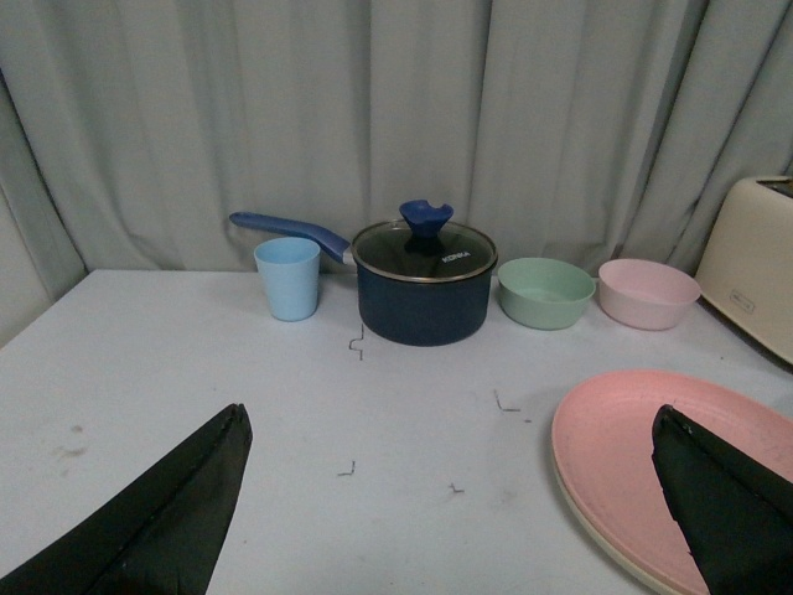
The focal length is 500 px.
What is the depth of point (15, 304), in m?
0.577
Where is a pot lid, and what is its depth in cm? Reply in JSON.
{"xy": [376, 248], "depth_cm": 56.8}
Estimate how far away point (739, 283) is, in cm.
58.8
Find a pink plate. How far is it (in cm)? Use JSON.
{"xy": [601, 436], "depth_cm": 43.3}
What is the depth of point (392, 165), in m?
0.598
